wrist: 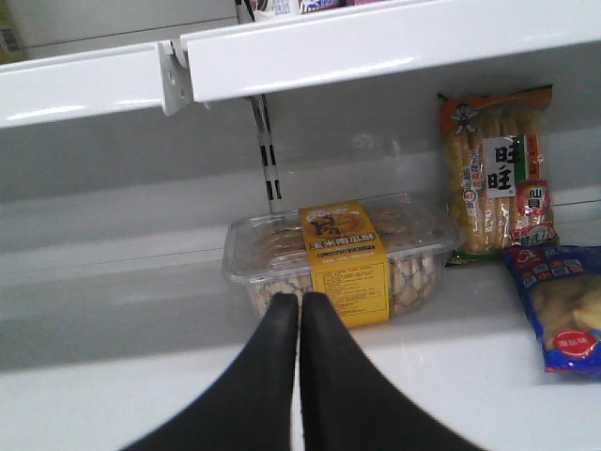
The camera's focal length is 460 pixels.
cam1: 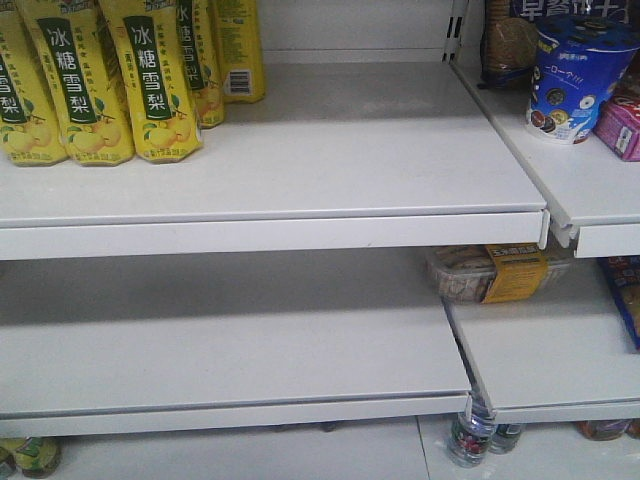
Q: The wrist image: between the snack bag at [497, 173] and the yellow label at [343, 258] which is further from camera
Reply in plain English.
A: the snack bag
